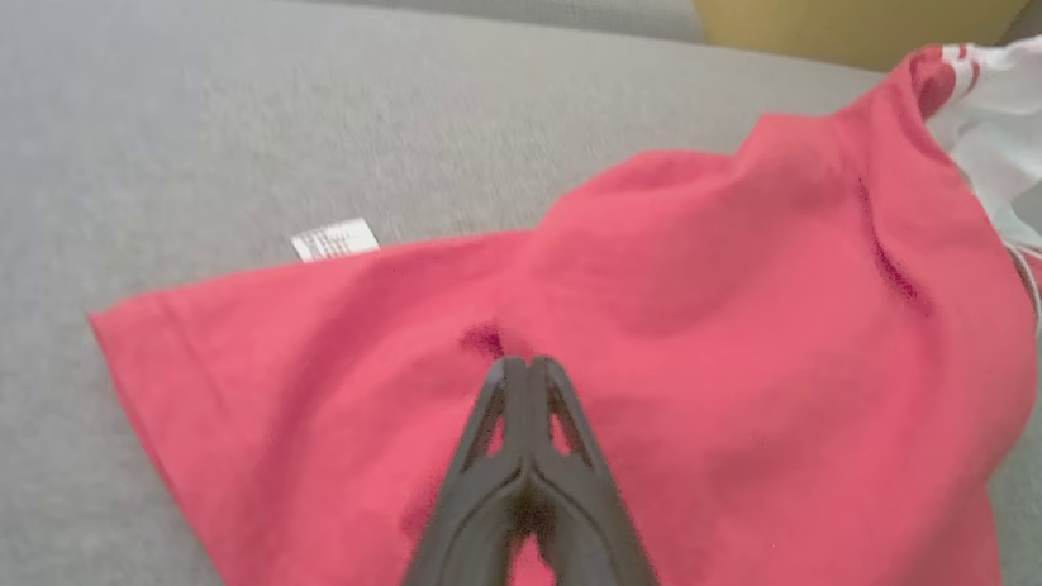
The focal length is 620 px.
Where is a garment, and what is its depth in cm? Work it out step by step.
Location: (727, 346)
Edge pixels: (117, 390), (1036, 390)
Size in pixels = 1036 − 117 = 919 px
Physical size ≈ 24.6 cm
Distance = focal length × physical size / size in pixels = 620 × 24.6 / 919 = 16.6 cm
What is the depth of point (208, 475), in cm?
13.5
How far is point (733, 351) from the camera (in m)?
0.17
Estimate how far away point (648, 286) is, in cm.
17.1
